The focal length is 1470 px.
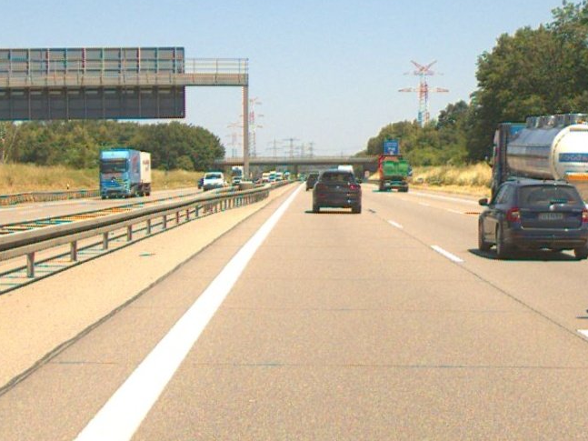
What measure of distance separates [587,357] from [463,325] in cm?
276

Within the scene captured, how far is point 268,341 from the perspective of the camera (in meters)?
13.8

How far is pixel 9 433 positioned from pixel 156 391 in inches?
73.9

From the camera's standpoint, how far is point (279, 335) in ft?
47.0

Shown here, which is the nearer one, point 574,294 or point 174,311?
point 174,311

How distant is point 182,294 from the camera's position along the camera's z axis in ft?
62.5

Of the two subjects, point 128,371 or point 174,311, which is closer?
point 128,371

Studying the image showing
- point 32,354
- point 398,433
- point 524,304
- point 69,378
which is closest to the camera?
point 398,433

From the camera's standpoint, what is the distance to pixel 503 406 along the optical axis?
32.7ft

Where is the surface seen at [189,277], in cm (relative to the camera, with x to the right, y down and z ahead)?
(-156, 81, 2199)

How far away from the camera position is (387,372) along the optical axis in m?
11.5

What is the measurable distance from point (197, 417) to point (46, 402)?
1164mm

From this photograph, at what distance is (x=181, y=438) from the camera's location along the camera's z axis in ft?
28.9

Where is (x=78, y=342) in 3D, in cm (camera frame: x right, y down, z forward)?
(-197, 106, 1355)

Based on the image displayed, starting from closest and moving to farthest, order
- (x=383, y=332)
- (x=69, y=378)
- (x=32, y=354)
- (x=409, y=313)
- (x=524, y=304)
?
(x=69, y=378), (x=32, y=354), (x=383, y=332), (x=409, y=313), (x=524, y=304)

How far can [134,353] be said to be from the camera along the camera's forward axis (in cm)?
1279

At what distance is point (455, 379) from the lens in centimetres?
1120

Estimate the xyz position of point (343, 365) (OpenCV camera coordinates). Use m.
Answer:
(0.40, 1.12, 11.99)

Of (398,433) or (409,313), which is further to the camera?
(409,313)

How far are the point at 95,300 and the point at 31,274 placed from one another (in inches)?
157

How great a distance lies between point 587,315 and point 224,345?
4.95 m

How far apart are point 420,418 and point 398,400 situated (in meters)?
0.77

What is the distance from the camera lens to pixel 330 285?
2073 centimetres
